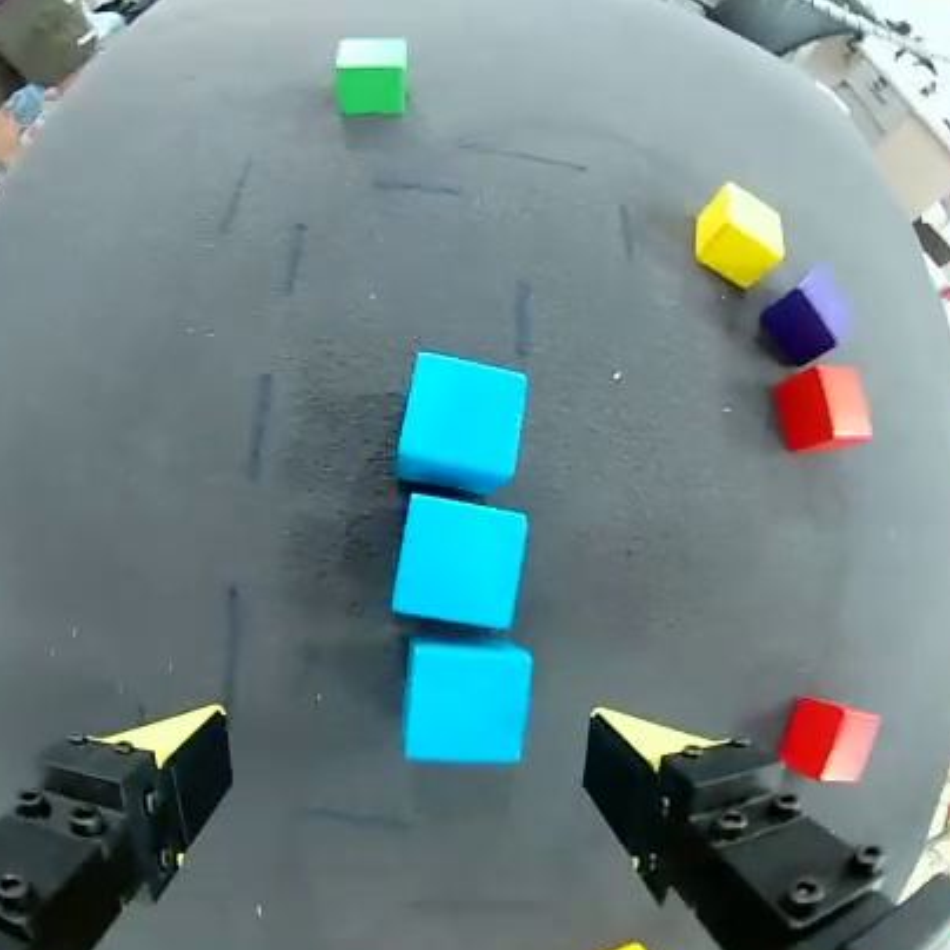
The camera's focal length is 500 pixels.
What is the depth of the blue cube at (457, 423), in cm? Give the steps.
True span: about 3.0 cm
Edges: (405, 414), (518, 435)
Span in the image = sqrt((518 - 405)^2 + (435 - 414)^2) = 115 px
Distance = focal length * true span / span in the image = 500 * 3.0 / 115 = 13.0 cm
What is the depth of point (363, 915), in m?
0.14
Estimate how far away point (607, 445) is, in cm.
15.6
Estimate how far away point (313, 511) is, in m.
0.15
